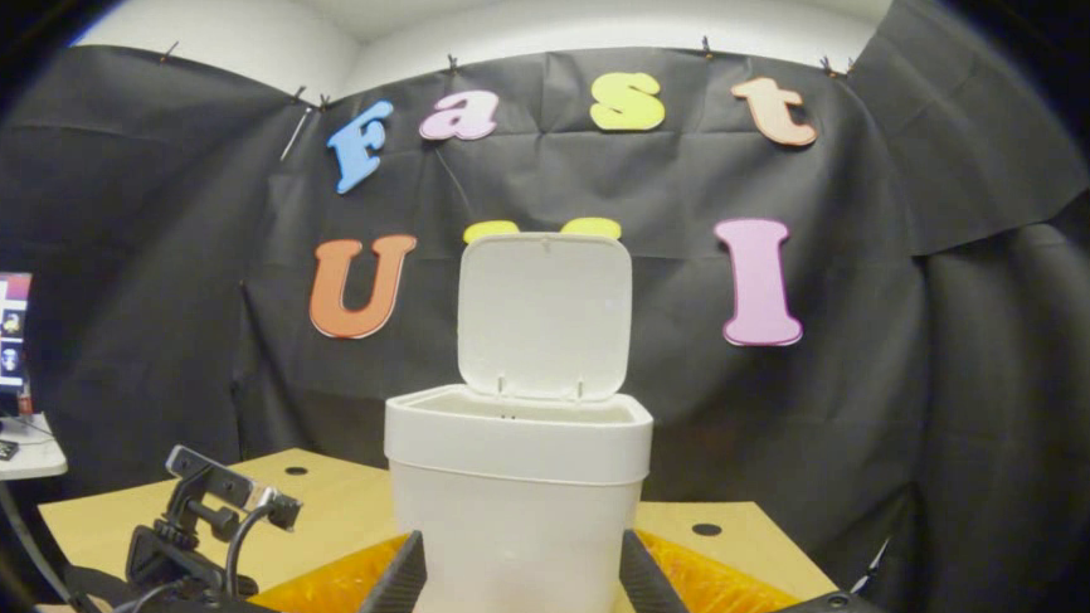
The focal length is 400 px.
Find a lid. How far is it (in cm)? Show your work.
Location: (544, 282)
Opposite edges: (457, 316), (629, 316)
Size in pixels = 629 - 457 = 172 px
Real size ≈ 19.1 cm
Depth = focal length × real size / size in pixels = 400 × 19.1 / 172 = 44.4 cm
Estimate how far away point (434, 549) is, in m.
0.269
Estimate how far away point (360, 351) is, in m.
0.917
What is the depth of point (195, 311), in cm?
81.6
